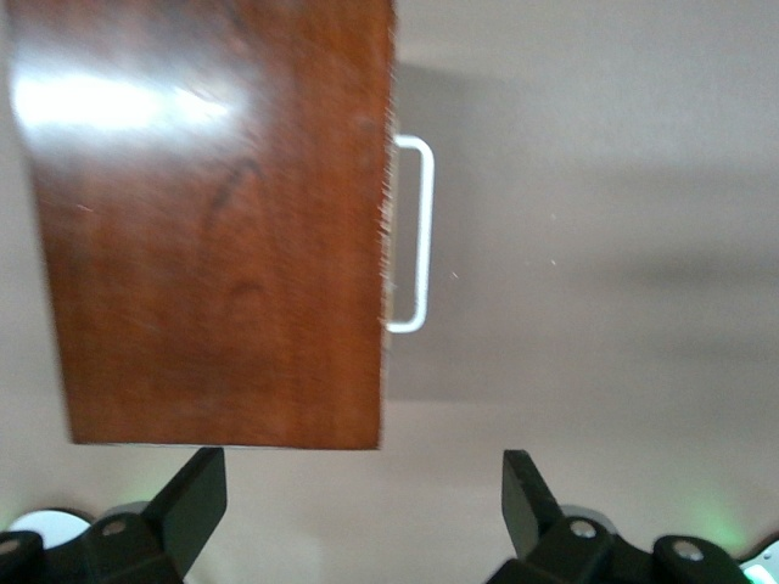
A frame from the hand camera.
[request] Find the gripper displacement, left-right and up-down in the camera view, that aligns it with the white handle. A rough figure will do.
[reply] 1 inch to the right and 8 inches up, then it's aligned.
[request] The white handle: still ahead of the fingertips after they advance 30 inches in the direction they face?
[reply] no
